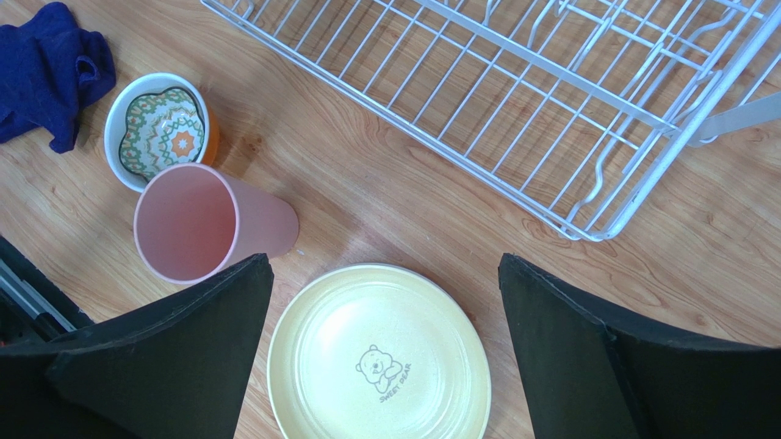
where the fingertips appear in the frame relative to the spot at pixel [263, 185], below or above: below
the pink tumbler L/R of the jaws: left
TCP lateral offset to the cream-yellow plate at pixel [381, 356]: 0.004 m left
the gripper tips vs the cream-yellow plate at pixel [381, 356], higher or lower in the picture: higher
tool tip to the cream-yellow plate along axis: 0.049 m
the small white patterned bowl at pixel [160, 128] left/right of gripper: left
